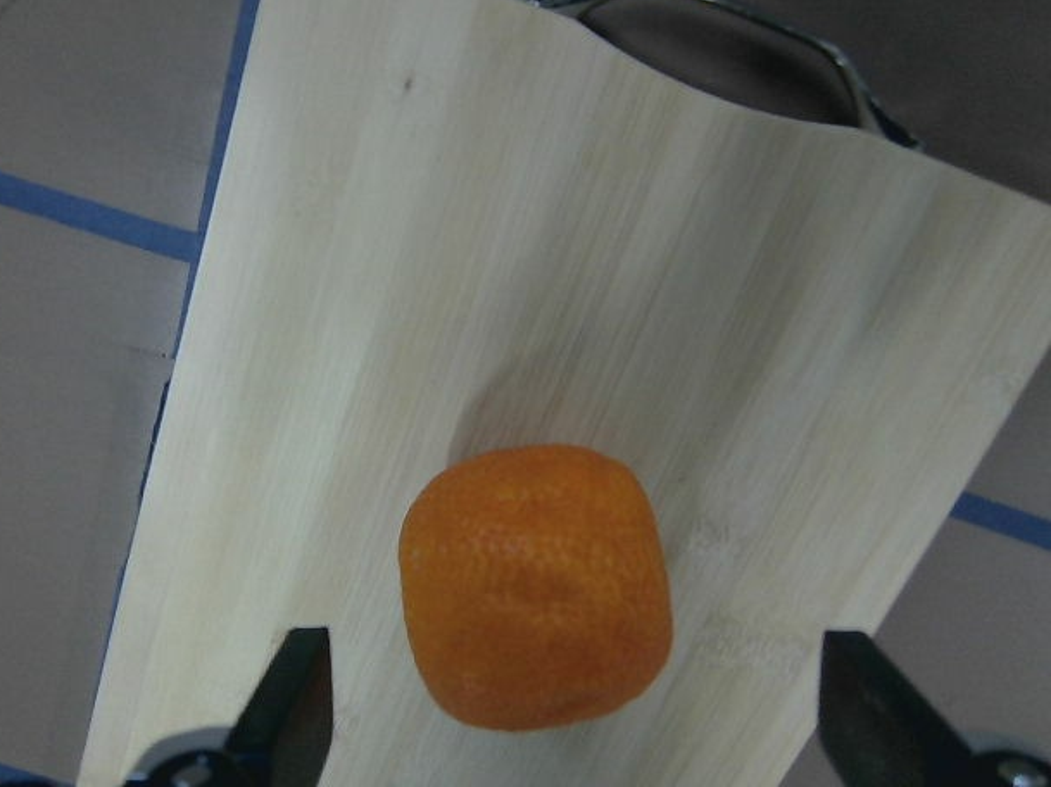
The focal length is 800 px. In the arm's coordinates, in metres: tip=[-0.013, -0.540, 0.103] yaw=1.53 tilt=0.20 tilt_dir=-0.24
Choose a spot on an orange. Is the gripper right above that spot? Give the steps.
Orange: at (539, 604)
Spot straight below the gripper: (561, 578)
Error right in the picture ≈ -0.005 m
Error up in the picture ≈ -0.006 m
Picture right, in the arm's axes = (cos(yaw), sin(yaw)) = (cos(1.53), sin(1.53)) = (0.041, 0.999)
Picture up, in the arm's axes = (-sin(yaw), cos(yaw)) = (-0.999, 0.041)
Move = error right · picture right + error up · picture up = -0.005 · (0.041, 0.999) + (-0.006) · (-0.999, 0.041) = (0.006, -0.005) m
Goal = tip + move = (-0.013, -0.540) + (0.006, -0.005) = (-0.007, -0.545) m
Length of the move = √(0.006² + (-0.005)²) = 0.008 m
Lined up (within 0.02 m)? 0.008 < 0.02, so yes
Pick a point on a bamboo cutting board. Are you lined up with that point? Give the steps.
Bamboo cutting board: at (492, 235)
Spot straight below the gripper: (561, 578)
Error right in the picture ≈ -0.018 m
Error up in the picture ≈ 0.072 m
Picture right, in the arm's axes = (cos(yaw), sin(yaw)) = (cos(1.53), sin(1.53)) = (0.041, 0.999)
Picture up, in the arm's axes = (-sin(yaw), cos(yaw)) = (-0.999, 0.041)
Move = error right · picture right + error up · picture up = -0.018 · (0.041, 0.999) + 0.072 · (-0.999, 0.041) = (-0.073, -0.015) m
Goal = tip + move = (-0.013, -0.540) + (-0.073, -0.015) = (-0.086, -0.555) m
Length of the move = √((-0.073)² + (-0.015)²) = 0.075 m
Lined up (within 0.02 m)? 0.075 ≥ 0.02, so no
